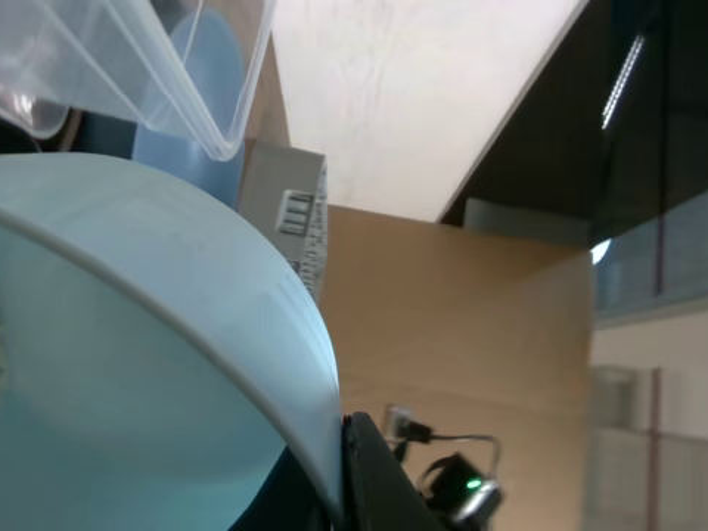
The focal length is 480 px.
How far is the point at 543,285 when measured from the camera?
3.960 feet

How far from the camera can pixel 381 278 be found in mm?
1199

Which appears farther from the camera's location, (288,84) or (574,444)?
(574,444)

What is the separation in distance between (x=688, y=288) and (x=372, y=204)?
1.340 meters

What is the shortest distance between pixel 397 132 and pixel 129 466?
771 mm

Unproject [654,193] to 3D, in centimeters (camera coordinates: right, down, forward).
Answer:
(74.6, -17.9, 122.2)

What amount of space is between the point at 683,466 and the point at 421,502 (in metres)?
2.278

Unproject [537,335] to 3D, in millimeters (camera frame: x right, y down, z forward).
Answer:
(444, 170, 1182)

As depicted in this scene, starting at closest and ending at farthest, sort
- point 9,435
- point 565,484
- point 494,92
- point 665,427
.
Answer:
point 9,435 → point 494,92 → point 565,484 → point 665,427

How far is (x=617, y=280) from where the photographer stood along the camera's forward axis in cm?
207.1

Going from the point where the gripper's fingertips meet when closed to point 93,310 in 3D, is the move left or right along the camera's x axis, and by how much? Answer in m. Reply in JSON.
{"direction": "left", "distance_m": 0.063}

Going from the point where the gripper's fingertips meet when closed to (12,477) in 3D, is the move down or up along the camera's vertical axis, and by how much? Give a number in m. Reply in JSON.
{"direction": "down", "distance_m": 0.020}

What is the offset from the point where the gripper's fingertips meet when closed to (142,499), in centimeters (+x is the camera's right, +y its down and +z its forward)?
(-5.2, 3.0, 3.1)

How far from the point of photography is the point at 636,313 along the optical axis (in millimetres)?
1994

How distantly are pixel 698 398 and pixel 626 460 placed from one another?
1.302 feet

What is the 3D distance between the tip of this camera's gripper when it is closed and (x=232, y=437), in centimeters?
5.1

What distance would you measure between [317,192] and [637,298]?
179.8 cm

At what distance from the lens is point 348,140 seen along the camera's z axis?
2.899 ft

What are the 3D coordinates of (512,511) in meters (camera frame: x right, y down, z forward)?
(0.358, 0.557, 1.097)

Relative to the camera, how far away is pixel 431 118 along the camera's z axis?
0.779 meters

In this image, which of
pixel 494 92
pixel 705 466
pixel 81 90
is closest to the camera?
pixel 81 90

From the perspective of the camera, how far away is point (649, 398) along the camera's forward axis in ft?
6.481

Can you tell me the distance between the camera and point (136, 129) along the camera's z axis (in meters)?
0.232

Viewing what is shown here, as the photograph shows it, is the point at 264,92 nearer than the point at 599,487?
Yes

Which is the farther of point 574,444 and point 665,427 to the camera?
point 665,427

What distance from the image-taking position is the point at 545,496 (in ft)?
3.636

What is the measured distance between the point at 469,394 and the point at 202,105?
3.585 feet
